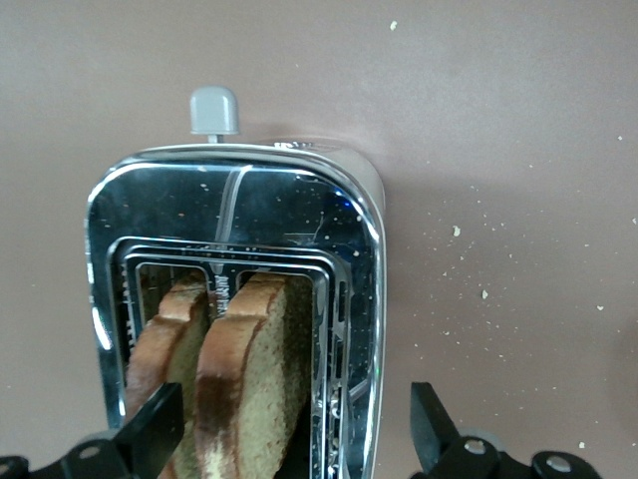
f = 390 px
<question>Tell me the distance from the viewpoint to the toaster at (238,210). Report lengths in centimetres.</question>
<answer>17.2</answer>
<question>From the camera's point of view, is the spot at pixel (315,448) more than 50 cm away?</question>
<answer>no</answer>
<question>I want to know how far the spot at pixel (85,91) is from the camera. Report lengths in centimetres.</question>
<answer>35.6</answer>
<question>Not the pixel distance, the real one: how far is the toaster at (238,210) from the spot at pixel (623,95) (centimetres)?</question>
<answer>31.6</answer>
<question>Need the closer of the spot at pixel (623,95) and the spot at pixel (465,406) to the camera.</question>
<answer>spot at pixel (623,95)</answer>
